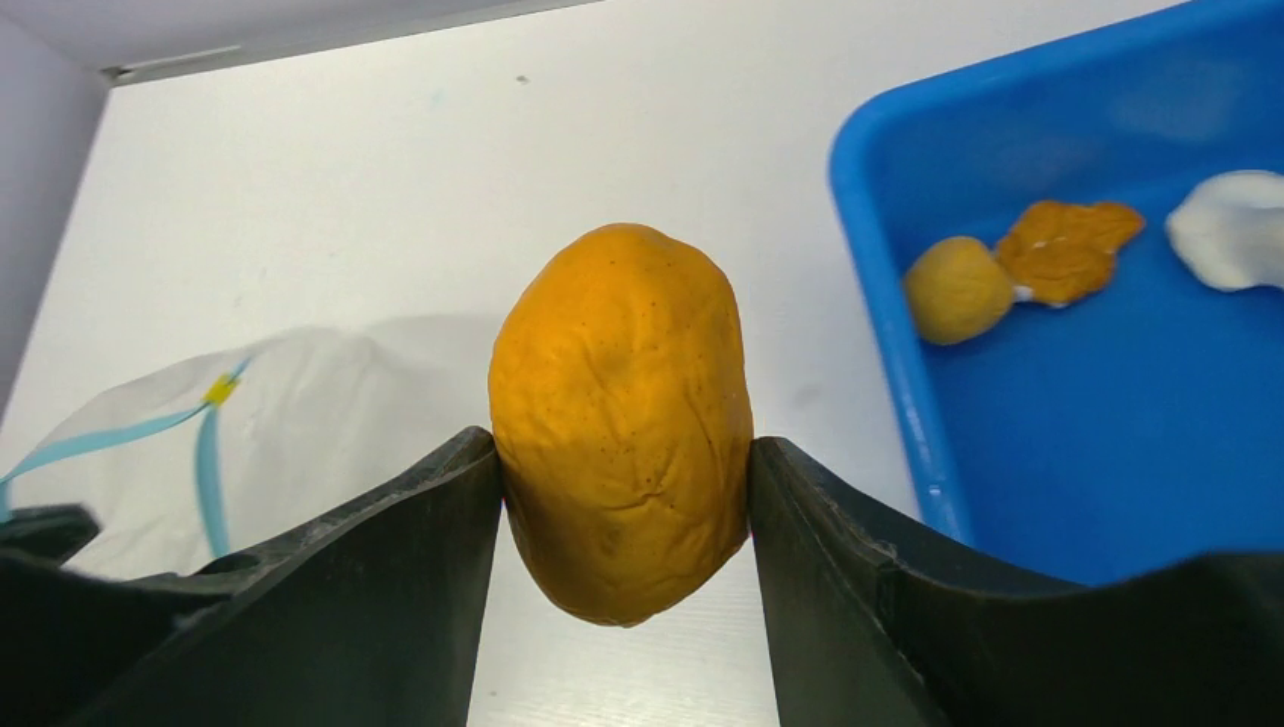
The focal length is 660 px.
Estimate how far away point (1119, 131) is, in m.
0.352
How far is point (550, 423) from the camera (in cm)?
12.2
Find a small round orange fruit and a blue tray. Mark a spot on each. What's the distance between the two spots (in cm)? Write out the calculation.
Small round orange fruit: at (954, 287), depth: about 35.9 cm
Blue tray: at (886, 347), depth: about 29.4 cm
Offset in the image plane: about 7.2 cm
Depth offset = 35.9 - 29.4 = 6.5 cm
Straight-line distance = sqrt(offset in the image plane^2 + depth offset^2) = sqrt(7.2^2 + 6.5^2) = 9.7 cm
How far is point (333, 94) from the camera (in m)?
0.624
